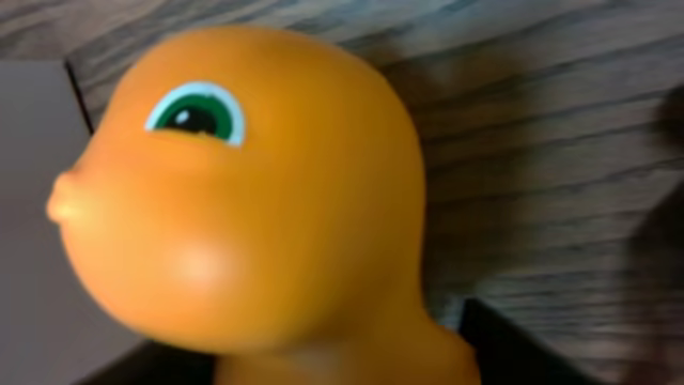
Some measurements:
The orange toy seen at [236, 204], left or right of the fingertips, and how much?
1.5cm to the left
